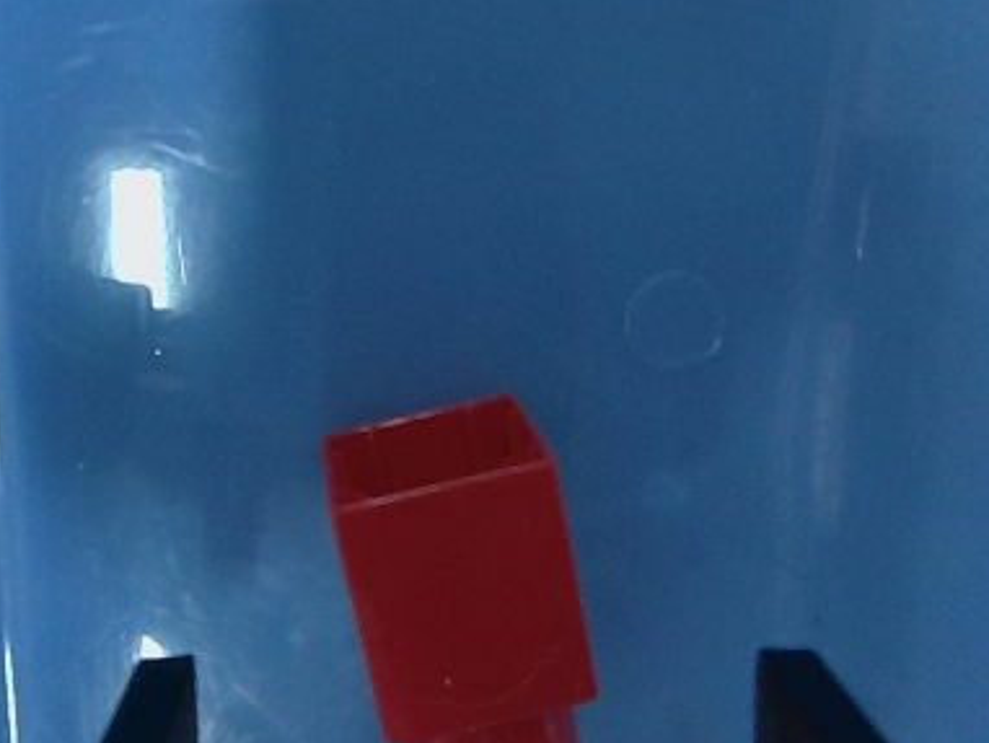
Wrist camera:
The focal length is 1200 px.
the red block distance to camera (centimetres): 16.3
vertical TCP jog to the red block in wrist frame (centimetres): 2.3 up
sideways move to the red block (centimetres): 0.3 to the left
